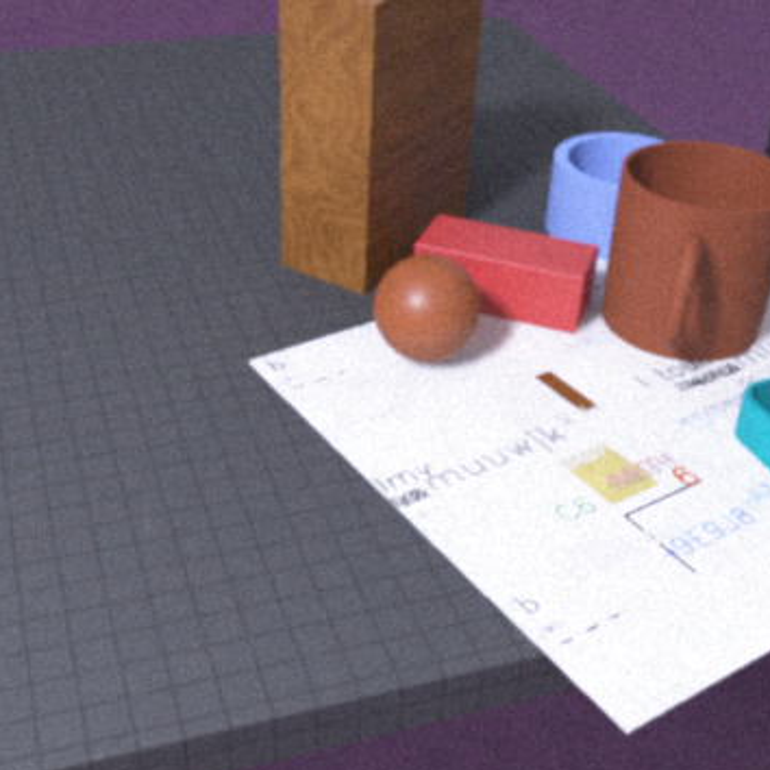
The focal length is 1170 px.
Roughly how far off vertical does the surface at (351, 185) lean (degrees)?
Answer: 0°.
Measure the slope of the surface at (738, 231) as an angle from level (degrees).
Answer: 89°.
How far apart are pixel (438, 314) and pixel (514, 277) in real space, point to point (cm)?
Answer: 7.9 centimeters.
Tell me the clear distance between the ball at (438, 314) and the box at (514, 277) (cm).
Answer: 2.5 centimeters.
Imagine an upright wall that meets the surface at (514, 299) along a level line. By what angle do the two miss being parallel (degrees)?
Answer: 0°.
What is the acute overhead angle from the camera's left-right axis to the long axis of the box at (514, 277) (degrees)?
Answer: 20°.
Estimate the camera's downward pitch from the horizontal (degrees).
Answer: 34°.
